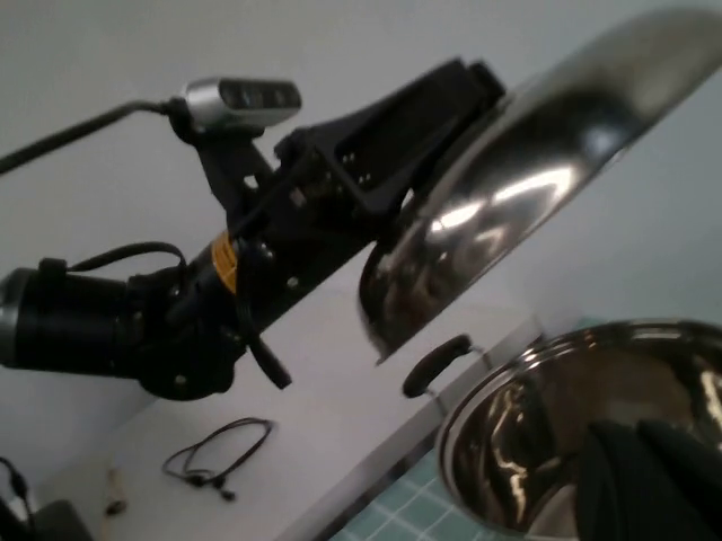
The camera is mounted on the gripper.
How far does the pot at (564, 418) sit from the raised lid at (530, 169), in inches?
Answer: 13.8 in
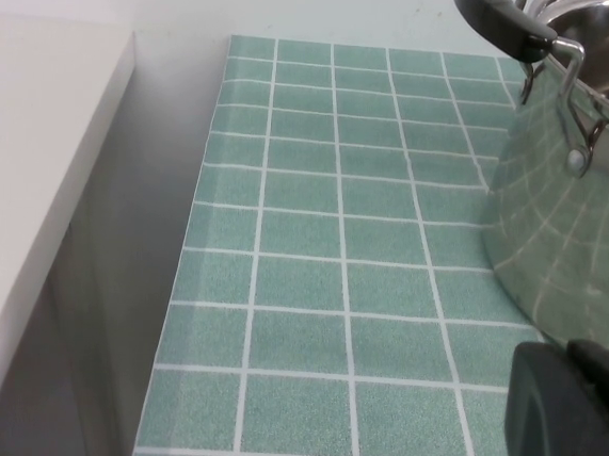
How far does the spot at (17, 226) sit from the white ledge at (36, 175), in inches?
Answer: 1.8 in
